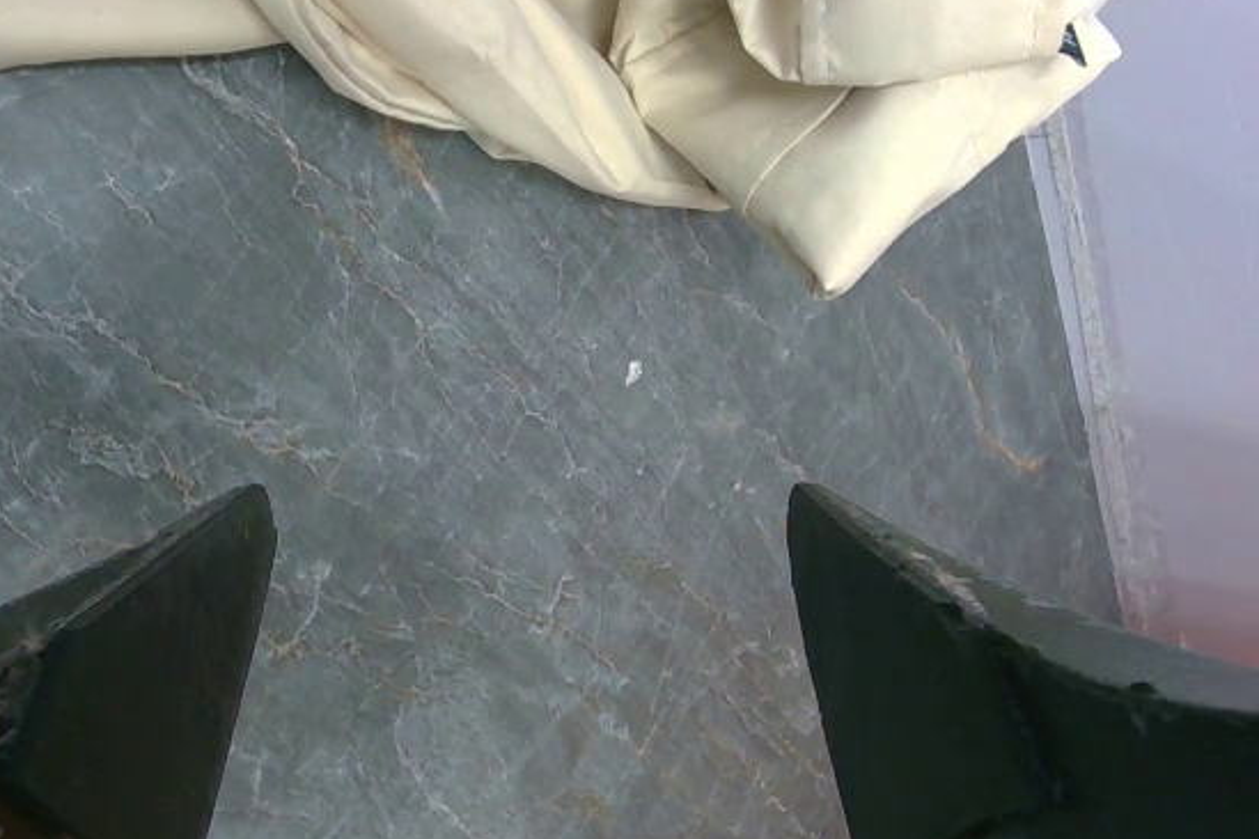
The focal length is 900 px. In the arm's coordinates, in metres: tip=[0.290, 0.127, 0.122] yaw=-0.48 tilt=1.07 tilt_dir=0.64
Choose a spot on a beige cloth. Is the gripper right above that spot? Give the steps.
Beige cloth: pixel (796, 35)
Where the gripper would land: (265, 473)
Error right in the picture ≈ 0.117 m
Error up in the picture ≈ 0.120 m
Picture right, in the arm's axes = (cos(yaw), sin(yaw)) = (cos(-0.48), sin(-0.48)) = (0.887, -0.462)
Picture up, in the arm's axes = (-sin(yaw), cos(yaw)) = (0.462, 0.887)
Move = error right × picture right + error up × picture up = 0.117 × (0.887, -0.462) + 0.120 × (0.462, 0.887) = (0.159, 0.052) m
Target = tip + move = (0.290, 0.127) + (0.159, 0.052) = (0.449, 0.179) m
Distance to move = √(0.159² + 0.052²) = 0.167 m
Lined up (within 0.02 m)? 0.167 ≥ 0.02, so no
